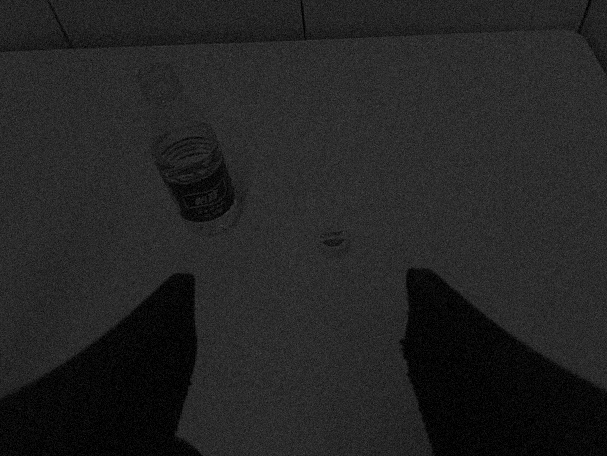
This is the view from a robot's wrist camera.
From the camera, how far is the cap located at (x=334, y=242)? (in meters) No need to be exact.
0.43 meters
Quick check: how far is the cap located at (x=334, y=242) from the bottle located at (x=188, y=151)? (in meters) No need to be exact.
0.15 meters
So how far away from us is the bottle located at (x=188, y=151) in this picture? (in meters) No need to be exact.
0.39 meters
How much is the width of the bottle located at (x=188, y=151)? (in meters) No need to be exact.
0.06 meters
